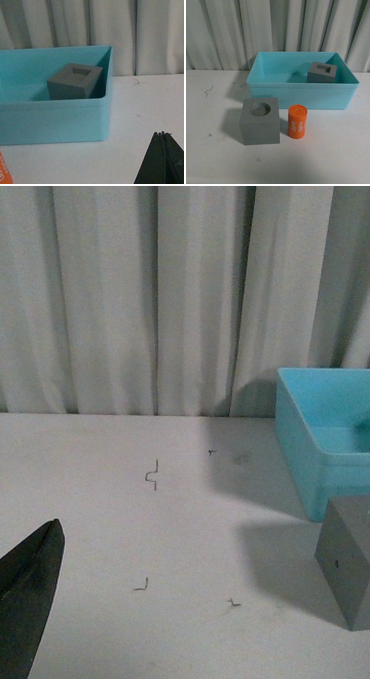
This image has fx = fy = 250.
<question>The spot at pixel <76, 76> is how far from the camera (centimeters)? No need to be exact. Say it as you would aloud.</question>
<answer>Fifty-four centimetres.</answer>
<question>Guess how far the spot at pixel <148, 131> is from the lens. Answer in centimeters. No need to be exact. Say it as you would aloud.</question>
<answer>Fifty centimetres.</answer>
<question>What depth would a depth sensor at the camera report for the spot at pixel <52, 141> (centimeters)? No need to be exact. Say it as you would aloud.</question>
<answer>Fifty centimetres.</answer>
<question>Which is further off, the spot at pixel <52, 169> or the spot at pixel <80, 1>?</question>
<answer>The spot at pixel <80, 1>.</answer>
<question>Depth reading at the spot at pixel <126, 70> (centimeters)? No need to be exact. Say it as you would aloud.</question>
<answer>Sixty-nine centimetres.</answer>
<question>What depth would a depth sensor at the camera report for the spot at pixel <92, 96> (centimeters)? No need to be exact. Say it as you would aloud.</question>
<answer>Fifty-three centimetres.</answer>
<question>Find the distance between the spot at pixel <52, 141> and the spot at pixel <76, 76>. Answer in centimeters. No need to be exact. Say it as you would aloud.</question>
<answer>Fourteen centimetres.</answer>
